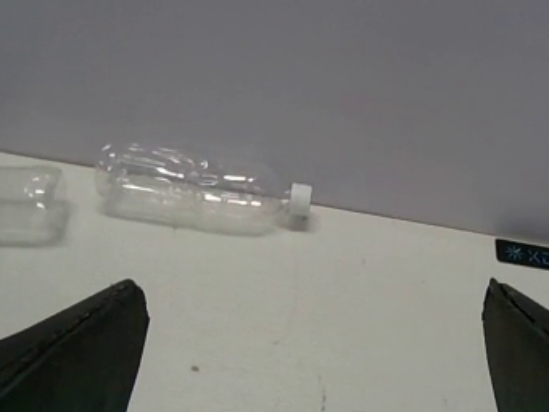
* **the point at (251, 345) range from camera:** 55.8 cm
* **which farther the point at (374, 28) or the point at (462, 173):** the point at (462, 173)
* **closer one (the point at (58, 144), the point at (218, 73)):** the point at (218, 73)
